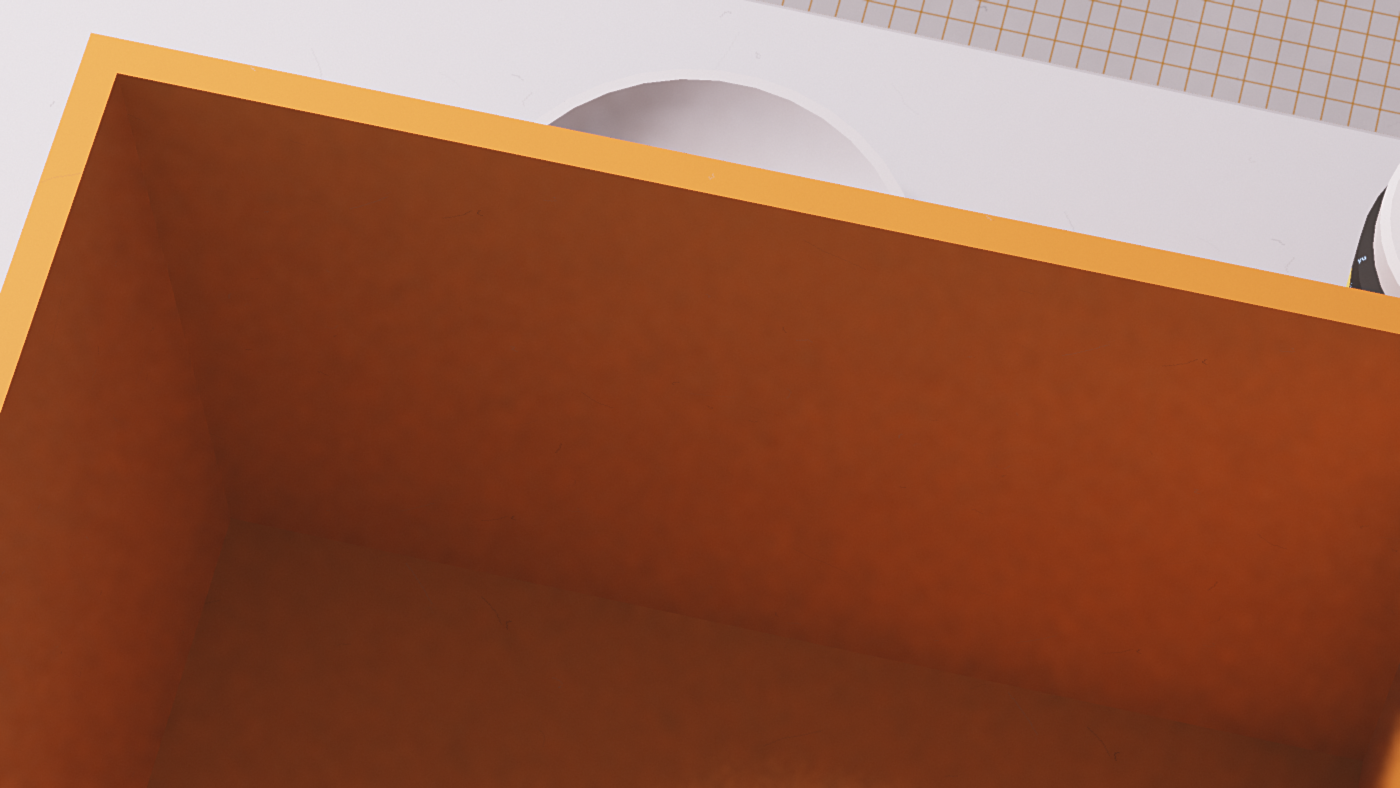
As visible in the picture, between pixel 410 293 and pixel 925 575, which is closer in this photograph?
pixel 410 293

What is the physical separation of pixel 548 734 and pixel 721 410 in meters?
0.130

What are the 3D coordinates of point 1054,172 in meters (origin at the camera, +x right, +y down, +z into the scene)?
(0.092, -0.057, 1.088)

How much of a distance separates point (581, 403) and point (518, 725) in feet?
0.377

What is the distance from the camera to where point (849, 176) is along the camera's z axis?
1.058 metres

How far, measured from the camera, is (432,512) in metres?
1.010

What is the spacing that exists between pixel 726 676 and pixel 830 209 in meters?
0.218

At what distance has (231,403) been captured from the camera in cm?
98.0

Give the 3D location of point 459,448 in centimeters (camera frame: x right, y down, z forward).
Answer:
(-5.6, 1.3, 97.3)

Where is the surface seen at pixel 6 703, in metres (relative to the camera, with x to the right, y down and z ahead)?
(-0.143, 0.064, 0.864)

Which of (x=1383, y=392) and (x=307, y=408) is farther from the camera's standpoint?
(x=307, y=408)

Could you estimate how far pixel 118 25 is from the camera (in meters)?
1.110

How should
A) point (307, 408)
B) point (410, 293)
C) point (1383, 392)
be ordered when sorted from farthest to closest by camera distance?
point (307, 408), point (410, 293), point (1383, 392)

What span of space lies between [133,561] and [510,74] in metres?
0.211

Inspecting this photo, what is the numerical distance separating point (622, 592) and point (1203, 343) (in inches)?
8.96

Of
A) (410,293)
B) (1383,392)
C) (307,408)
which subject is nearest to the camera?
(1383,392)

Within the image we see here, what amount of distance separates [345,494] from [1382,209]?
10.08 inches

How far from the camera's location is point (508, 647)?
3.369 ft

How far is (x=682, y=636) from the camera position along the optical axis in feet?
3.372

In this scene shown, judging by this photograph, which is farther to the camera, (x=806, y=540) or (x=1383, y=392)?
(x=806, y=540)

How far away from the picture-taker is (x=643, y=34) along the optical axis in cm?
110.7

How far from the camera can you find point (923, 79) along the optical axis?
1.101m

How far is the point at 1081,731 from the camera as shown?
1.016 m
